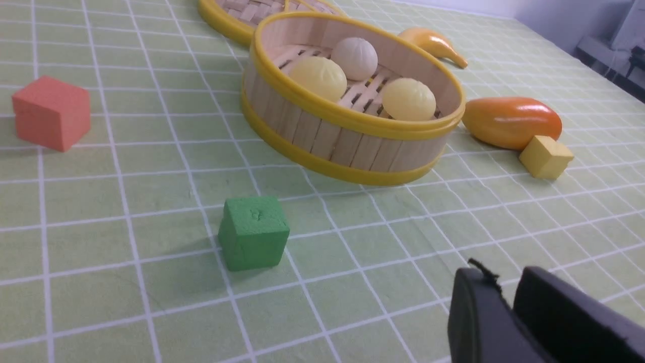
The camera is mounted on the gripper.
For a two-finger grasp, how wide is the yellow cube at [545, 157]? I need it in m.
0.046 metres
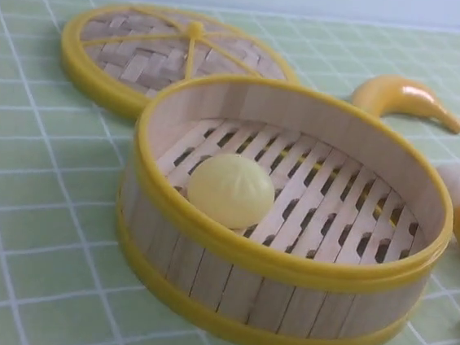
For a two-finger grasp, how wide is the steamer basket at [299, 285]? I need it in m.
0.190 metres
